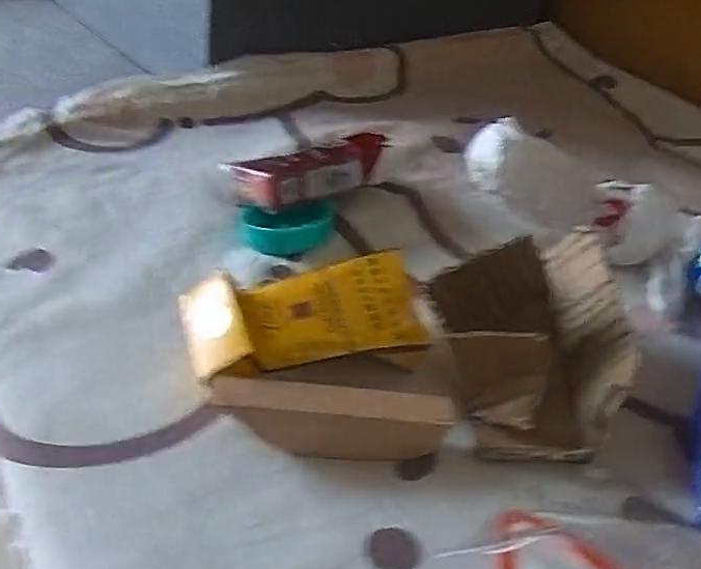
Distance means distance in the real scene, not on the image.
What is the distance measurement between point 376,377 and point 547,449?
7.4cm

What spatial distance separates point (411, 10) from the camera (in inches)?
25.72

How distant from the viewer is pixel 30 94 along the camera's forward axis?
0.647 metres

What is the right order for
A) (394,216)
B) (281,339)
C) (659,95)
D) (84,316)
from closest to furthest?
(281,339), (84,316), (394,216), (659,95)

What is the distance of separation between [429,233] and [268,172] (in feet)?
0.321

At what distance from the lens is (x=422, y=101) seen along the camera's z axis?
1.996ft

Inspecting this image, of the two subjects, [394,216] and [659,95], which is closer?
[394,216]

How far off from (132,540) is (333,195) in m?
0.251

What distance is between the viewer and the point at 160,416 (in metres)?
0.306

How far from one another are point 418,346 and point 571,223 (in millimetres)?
141

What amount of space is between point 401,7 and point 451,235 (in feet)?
0.989

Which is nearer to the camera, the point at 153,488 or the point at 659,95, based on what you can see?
the point at 153,488

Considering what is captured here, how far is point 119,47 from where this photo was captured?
0.747m

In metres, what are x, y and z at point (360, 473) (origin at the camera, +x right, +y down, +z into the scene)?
(0.003, 0.071, 0.285)

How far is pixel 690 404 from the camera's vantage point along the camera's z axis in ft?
1.080

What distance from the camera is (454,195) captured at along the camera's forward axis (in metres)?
0.476

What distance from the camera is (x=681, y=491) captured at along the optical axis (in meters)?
0.284

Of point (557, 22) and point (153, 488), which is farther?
point (557, 22)

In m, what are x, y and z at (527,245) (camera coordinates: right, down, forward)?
(0.074, -0.018, 0.323)

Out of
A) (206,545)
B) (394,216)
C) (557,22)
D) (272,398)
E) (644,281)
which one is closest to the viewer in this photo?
(206,545)

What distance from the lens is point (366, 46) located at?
0.649m

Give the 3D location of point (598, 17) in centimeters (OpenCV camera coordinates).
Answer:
(22.3, -27.1, 69.8)

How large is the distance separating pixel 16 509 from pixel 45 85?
1.655ft
